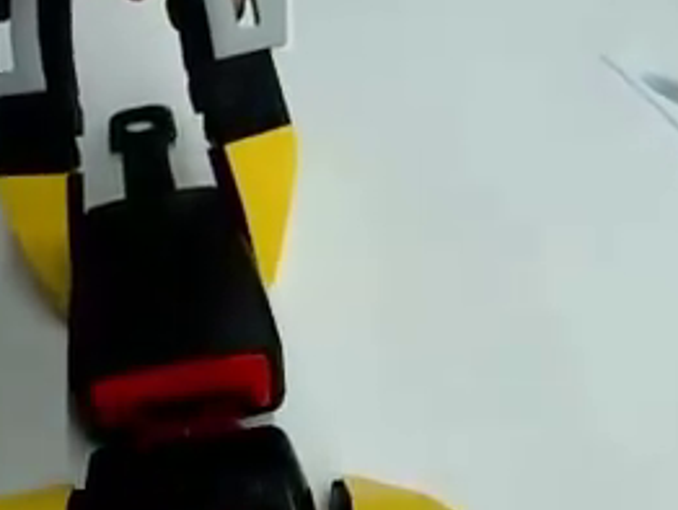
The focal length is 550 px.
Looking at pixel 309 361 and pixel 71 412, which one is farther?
pixel 309 361

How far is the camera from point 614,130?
0.26 m

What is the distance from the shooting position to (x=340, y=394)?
148mm

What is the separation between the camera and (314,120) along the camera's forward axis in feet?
0.77

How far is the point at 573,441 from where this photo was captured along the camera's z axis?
0.478 ft

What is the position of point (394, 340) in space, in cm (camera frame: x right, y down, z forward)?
(1.7, 2.5, 16.3)

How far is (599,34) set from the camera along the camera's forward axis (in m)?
0.36

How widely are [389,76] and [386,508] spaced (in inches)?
8.70

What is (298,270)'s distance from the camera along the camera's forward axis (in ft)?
0.58

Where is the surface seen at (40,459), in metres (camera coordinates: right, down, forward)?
(-0.076, 0.056, 0.122)

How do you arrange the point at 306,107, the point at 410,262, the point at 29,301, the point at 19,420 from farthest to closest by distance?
the point at 306,107, the point at 410,262, the point at 29,301, the point at 19,420

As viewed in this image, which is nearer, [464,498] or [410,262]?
[464,498]

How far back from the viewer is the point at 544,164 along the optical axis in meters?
0.23

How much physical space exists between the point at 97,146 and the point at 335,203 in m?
0.10

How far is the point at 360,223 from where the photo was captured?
195 mm

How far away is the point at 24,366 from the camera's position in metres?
0.14

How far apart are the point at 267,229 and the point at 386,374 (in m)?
0.06

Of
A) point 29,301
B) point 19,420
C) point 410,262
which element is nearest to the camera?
point 19,420

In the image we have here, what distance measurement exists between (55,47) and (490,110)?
0.20 meters

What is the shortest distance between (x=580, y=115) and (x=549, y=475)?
0.20 meters

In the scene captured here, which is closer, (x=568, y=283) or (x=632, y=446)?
(x=632, y=446)

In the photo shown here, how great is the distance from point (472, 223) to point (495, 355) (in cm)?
5.6

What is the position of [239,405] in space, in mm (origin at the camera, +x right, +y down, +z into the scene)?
(-23, 36, 126)
